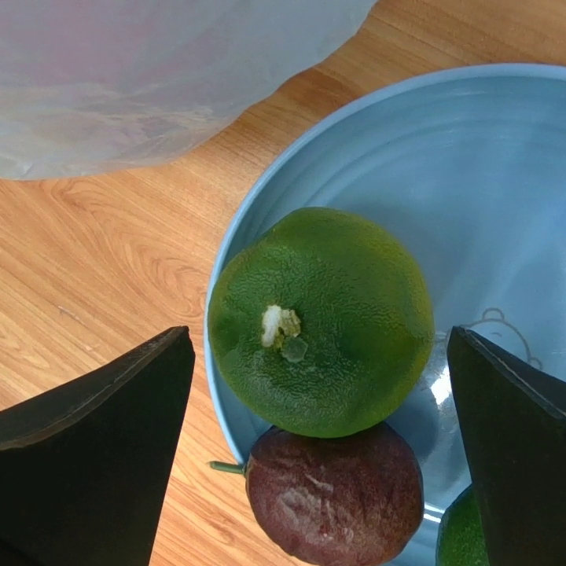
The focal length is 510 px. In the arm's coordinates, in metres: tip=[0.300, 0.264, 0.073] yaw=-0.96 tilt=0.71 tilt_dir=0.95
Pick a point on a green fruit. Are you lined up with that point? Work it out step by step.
Green fruit: at (321, 327)
Going straight down, the gripper lands at: (318, 339)
Gap right in the picture ≈ 0.003 m
Gap up in the picture ≈ 0.005 m
Picture right, in the arm's axes = (cos(yaw), sin(yaw)) = (cos(-0.96), sin(-0.96)) = (0.574, -0.819)
Picture up, in the arm's axes = (-sin(yaw), cos(yaw)) = (0.819, 0.574)
Move = gap right · picture right + gap up · picture up = 0.003 · (0.574, -0.819) + 0.005 · (0.819, 0.574) = (0.006, 0.000) m
Target = tip + move = (0.300, 0.264) + (0.006, 0.000) = (0.306, 0.264) m
Distance to move = √(0.006² + 0.000²) = 0.006 m
Lined up (within 0.02 m)? 0.006 < 0.02, so yes
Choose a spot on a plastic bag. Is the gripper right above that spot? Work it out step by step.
Plastic bag: at (178, 64)
Going straight down, the gripper lands at: (318, 339)
Gap right in the picture ≈ -0.071 m
Gap up in the picture ≈ 0.090 m
Picture right, in the arm's axes = (cos(yaw), sin(yaw)) = (cos(-0.96), sin(-0.96)) = (0.574, -0.819)
Picture up, in the arm's axes = (-sin(yaw), cos(yaw)) = (0.819, 0.574)
Move = gap right · picture right + gap up · picture up = -0.071 · (0.574, -0.819) + 0.090 · (0.819, 0.574) = (0.033, 0.110) m
Target = tip + move = (0.300, 0.264) + (0.033, 0.110) = (0.333, 0.374) m
Distance to move = √(0.033² + 0.110²) = 0.115 m
Lined up (within 0.02 m)? 0.115 ≥ 0.02, so no
